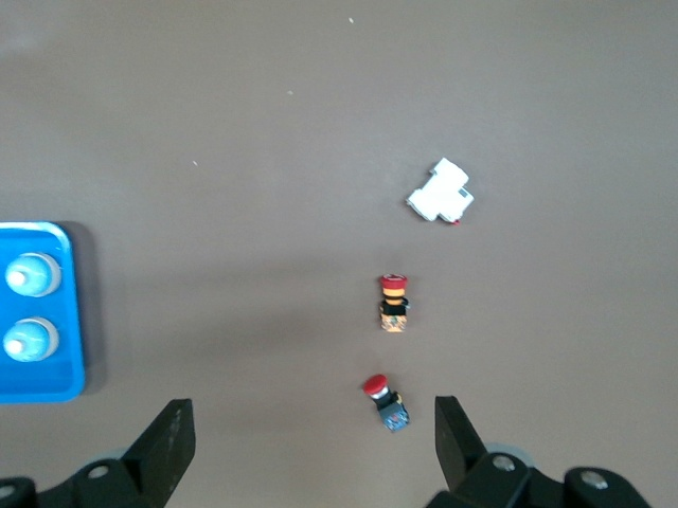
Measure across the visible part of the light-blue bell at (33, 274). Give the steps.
Real size ≈ 5.9 cm
Opposite edges: (33, 253), (33, 295)
Size in pixels = 295 - 253 = 42 px
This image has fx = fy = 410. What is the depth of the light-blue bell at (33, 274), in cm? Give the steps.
Depth = focal length · real size / size in pixels = 410 · 5.9 / 42 = 57.6 cm
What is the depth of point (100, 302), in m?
0.608
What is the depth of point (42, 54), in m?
0.568
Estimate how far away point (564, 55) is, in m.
0.559
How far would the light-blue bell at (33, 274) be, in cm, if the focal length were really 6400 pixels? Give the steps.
Depth = focal length · real size / size in pixels = 6400 · 5.9 / 42 = 899.0 cm
